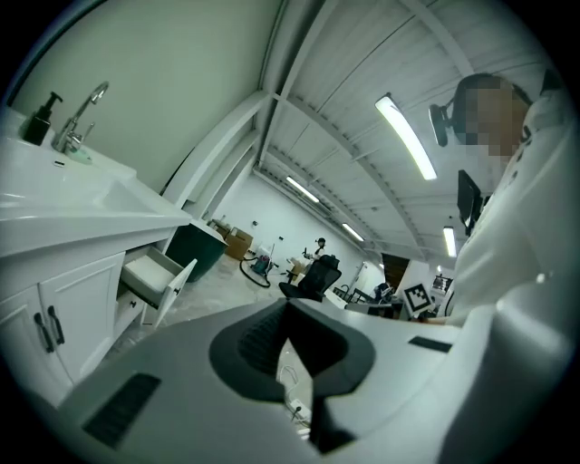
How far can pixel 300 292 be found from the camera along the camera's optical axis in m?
1.84

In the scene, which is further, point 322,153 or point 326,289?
point 322,153

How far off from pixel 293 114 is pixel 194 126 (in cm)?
173.9

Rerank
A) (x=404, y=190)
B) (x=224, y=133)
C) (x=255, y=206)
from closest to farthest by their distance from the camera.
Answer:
1. (x=224, y=133)
2. (x=404, y=190)
3. (x=255, y=206)

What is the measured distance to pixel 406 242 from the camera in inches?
138.98

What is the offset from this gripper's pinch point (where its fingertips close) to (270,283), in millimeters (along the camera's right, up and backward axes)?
(-387, -1058, -2803)

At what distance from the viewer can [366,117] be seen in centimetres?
137.3

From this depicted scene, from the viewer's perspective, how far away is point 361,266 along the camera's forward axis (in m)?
4.49

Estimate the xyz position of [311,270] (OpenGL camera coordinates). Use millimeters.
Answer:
(378, -603, -2135)

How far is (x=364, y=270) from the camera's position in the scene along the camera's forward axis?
4429mm

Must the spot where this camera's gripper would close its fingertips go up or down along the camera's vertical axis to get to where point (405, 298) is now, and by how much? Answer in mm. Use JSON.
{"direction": "down", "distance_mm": 84}

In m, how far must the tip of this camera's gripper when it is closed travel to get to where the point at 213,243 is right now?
1.25

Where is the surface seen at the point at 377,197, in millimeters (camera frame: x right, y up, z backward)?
(2035, 817, -2733)

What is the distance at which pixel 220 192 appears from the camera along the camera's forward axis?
9.697ft

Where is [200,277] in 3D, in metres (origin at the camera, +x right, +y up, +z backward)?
(-1.005, -0.519, -1.392)

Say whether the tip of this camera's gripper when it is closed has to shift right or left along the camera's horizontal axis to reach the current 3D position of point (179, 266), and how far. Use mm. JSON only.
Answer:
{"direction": "left", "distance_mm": 529}

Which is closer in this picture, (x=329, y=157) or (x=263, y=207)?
(x=329, y=157)

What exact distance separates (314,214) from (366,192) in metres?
2.03

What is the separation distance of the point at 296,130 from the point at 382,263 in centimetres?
520.0

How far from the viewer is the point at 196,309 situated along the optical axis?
100.2 centimetres

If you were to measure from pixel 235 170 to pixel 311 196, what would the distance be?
7.134ft

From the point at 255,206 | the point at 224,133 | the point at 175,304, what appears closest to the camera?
the point at 175,304

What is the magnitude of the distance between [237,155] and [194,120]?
1.46 m

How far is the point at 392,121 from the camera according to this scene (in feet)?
3.25

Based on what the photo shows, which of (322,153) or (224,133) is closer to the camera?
(224,133)

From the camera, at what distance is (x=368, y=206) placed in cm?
326.0

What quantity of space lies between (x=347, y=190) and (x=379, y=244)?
8.205ft
